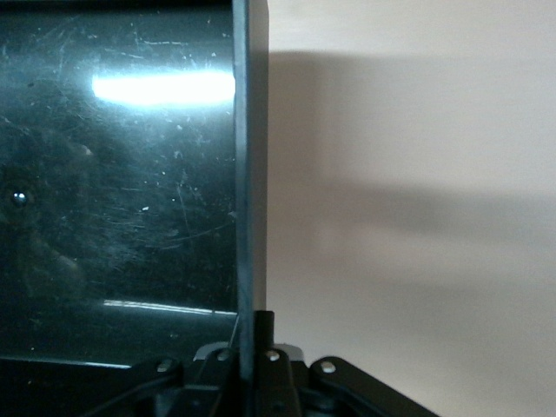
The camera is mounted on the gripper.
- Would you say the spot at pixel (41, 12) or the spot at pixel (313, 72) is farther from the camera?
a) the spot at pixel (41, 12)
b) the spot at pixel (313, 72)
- b
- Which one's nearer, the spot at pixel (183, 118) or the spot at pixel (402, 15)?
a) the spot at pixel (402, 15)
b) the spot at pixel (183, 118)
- b
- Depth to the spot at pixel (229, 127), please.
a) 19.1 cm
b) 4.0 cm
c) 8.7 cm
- a
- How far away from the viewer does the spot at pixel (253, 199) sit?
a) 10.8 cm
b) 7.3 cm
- a
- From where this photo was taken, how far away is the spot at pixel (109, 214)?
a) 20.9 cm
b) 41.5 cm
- a
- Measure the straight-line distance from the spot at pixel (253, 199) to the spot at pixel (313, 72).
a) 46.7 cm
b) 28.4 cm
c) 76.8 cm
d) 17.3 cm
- d
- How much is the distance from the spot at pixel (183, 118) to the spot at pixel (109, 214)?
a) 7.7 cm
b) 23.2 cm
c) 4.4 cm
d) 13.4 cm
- a
